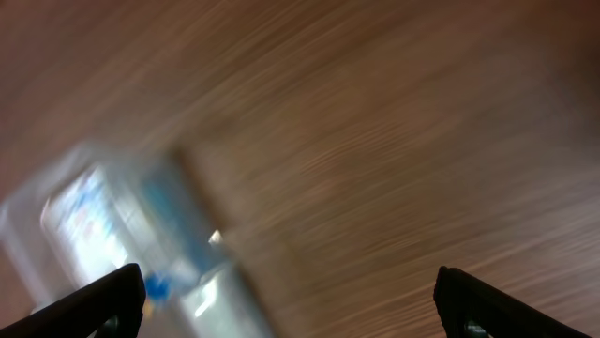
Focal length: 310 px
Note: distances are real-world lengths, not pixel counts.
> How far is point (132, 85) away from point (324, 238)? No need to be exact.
26 centimetres
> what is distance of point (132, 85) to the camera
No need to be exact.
33 centimetres
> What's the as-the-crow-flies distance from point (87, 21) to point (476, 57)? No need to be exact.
40 centimetres
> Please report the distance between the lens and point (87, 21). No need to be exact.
34 centimetres
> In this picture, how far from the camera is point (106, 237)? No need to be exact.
33 centimetres
